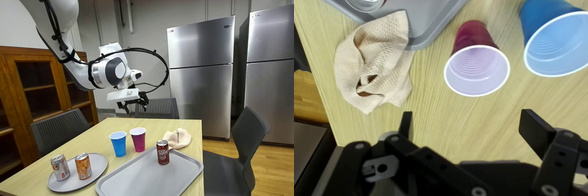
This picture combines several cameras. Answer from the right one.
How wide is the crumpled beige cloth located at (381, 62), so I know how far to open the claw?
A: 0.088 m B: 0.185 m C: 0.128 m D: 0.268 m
B: 0.185 m
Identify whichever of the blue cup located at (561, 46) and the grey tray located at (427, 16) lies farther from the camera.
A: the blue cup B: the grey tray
B: the grey tray
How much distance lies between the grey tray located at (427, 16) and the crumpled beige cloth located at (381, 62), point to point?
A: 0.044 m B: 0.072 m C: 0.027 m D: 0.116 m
D: 0.116 m
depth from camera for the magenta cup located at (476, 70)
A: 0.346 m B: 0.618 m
A: 0.346 m
